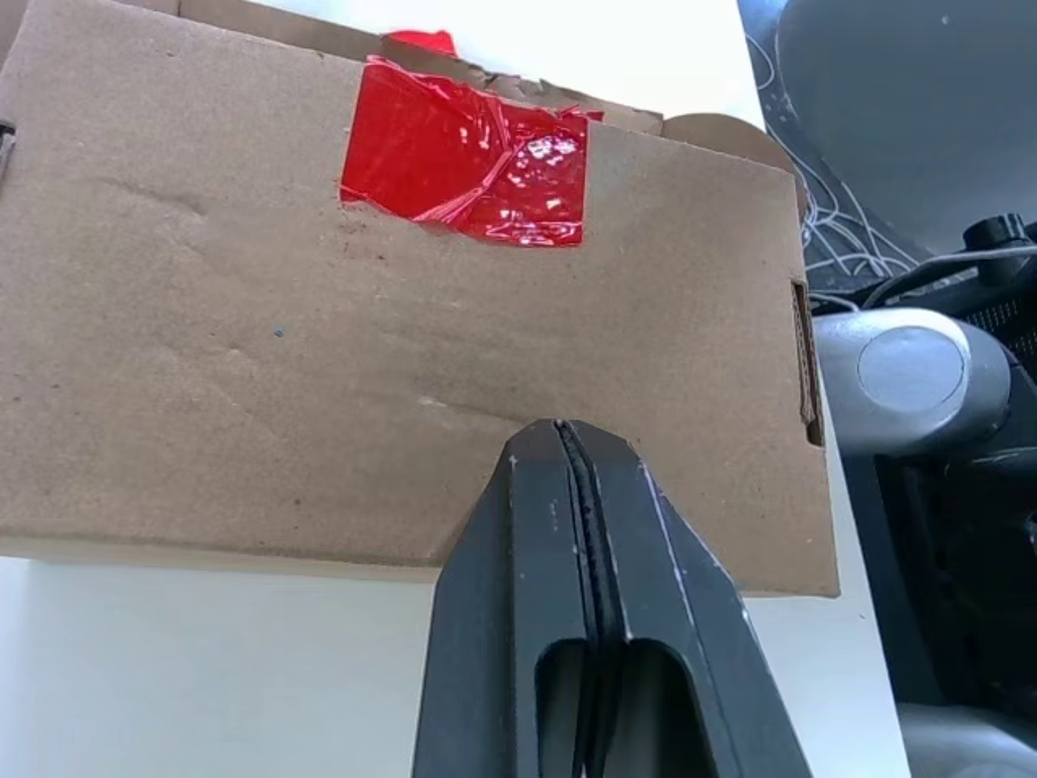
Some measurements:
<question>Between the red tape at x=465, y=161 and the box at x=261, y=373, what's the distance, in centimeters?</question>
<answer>Close to 5.3 centimeters.</answer>
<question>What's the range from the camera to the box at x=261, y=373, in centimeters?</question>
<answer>About 9.8 centimeters.</answer>
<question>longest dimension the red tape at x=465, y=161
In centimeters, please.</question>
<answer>I'd put the red tape at x=465, y=161 at 4.3 centimeters.</answer>
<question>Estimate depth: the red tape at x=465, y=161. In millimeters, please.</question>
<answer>Looks like 117 millimeters.</answer>
